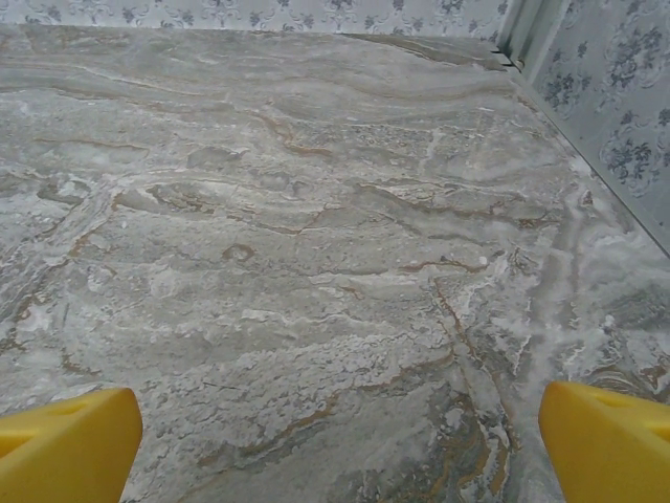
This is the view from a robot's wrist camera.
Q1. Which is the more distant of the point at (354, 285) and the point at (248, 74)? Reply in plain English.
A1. Given the point at (354, 285) and the point at (248, 74), the farther one from the lens is the point at (248, 74).

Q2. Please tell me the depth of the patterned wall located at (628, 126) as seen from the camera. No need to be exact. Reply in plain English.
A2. Measured from the camera, the patterned wall located at (628, 126) is 13 in away.

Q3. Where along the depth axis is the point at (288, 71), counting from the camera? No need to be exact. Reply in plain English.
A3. The point at (288, 71) has a depth from the camera of 13 in.

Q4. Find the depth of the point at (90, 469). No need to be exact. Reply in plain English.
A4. The depth of the point at (90, 469) is 3 in.

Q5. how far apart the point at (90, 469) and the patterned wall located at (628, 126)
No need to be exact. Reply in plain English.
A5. The vector from the point at (90, 469) to the patterned wall located at (628, 126) has a length of 16 in.

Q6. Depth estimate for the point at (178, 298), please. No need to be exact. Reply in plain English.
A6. The depth of the point at (178, 298) is 7 in.

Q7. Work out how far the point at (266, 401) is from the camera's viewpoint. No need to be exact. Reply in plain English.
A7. The z-distance from the camera to the point at (266, 401) is 6 in.

